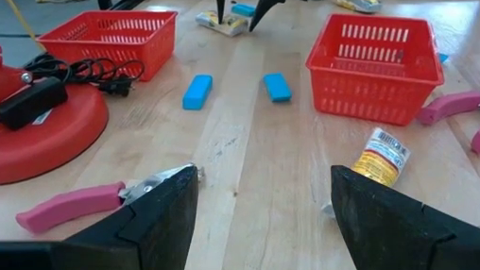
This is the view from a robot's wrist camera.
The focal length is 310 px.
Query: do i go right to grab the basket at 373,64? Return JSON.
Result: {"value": true}
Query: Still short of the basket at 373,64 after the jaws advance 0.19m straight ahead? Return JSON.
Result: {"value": true}
